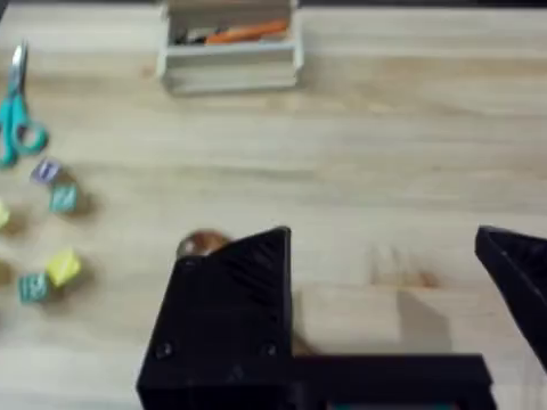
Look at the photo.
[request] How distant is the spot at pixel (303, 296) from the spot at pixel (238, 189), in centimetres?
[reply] I get 15.1 cm.
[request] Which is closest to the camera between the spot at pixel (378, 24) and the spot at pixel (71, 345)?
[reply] the spot at pixel (71, 345)
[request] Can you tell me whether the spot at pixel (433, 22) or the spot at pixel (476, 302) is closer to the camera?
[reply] It's the spot at pixel (476, 302).
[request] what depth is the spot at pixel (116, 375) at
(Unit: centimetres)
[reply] About 43.4 cm from the camera.
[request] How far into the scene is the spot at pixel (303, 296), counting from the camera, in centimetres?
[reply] Its depth is about 44.7 cm.
